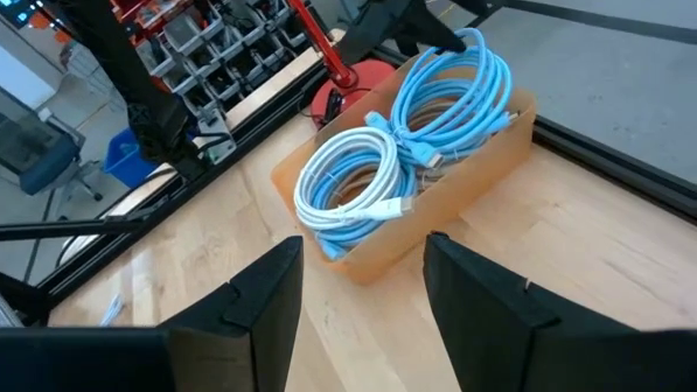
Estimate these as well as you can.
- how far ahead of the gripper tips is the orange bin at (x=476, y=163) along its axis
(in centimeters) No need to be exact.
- About 25 cm.
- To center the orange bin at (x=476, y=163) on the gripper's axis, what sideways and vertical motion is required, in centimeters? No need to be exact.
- The gripper should go 14 cm to the right and 5 cm down.
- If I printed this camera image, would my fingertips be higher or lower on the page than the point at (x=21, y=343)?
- In the camera image, the fingertips appear higher than the point at (x=21, y=343).
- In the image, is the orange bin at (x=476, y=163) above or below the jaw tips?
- In the image, the orange bin at (x=476, y=163) is above the jaw tips.
